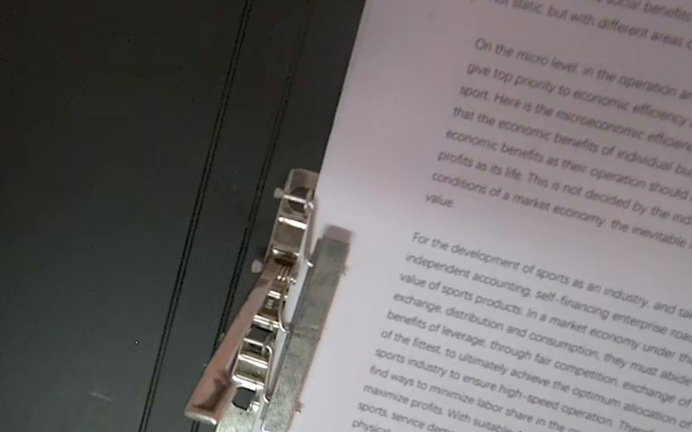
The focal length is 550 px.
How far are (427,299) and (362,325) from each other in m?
0.02

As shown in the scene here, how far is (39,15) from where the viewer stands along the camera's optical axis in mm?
184

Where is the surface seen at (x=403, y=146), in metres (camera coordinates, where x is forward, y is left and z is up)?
(0.199, -0.016, 0.020)

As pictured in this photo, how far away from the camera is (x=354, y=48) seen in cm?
19.6

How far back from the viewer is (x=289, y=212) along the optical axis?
19.7 cm

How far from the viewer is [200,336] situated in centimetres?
19.7

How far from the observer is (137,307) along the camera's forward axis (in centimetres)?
19.3

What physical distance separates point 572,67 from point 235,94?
10.5cm

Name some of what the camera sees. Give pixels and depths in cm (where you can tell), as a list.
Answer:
- files (623,311): 21.1 cm
- metal clip (268,319)

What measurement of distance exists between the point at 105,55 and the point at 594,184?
0.545ft

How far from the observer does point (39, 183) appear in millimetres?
187

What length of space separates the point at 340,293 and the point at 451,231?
41 mm

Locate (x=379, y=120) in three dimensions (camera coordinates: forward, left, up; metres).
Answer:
(0.198, -0.008, 0.028)

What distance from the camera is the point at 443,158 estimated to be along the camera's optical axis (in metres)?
0.20

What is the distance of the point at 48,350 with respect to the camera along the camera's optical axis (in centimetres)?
19.0
